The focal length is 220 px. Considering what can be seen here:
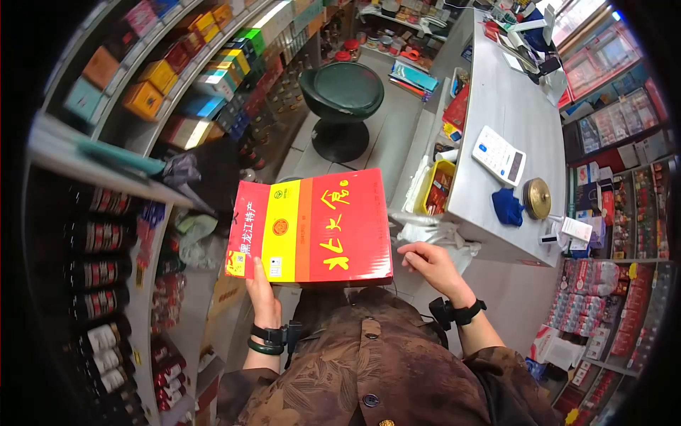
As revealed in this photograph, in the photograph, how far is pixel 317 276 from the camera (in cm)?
39.6

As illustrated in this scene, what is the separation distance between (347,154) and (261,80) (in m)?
0.819

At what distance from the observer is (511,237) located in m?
0.466

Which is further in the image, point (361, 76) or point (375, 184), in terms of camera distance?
point (361, 76)

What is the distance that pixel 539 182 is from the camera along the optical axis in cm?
45.5

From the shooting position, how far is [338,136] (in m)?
1.357

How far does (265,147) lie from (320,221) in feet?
3.471

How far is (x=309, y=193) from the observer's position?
18.64 inches

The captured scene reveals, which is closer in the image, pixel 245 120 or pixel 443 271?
pixel 443 271

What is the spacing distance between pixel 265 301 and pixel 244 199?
0.235 metres

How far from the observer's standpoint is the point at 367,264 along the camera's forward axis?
15.43 inches

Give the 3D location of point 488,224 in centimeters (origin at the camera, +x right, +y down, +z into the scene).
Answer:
(33.8, 2.8, 46.7)

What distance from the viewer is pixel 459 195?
1.501ft

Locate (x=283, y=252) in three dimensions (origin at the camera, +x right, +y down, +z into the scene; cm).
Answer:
(-14.0, 7.9, 42.5)

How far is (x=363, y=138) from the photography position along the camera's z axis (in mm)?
1420

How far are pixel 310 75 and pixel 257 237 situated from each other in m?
0.734

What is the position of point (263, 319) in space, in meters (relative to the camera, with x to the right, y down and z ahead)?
(-0.169, 0.200, 0.354)

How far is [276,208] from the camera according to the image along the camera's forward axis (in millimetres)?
474

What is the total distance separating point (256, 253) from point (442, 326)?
42.1cm

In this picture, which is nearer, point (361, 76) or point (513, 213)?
point (513, 213)

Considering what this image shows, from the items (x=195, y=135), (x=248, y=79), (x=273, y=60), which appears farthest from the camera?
(x=273, y=60)

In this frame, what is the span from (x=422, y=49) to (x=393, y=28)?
0.329 m

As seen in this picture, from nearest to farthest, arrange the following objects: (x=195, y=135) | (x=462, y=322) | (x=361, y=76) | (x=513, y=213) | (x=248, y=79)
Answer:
(x=462, y=322)
(x=513, y=213)
(x=195, y=135)
(x=248, y=79)
(x=361, y=76)
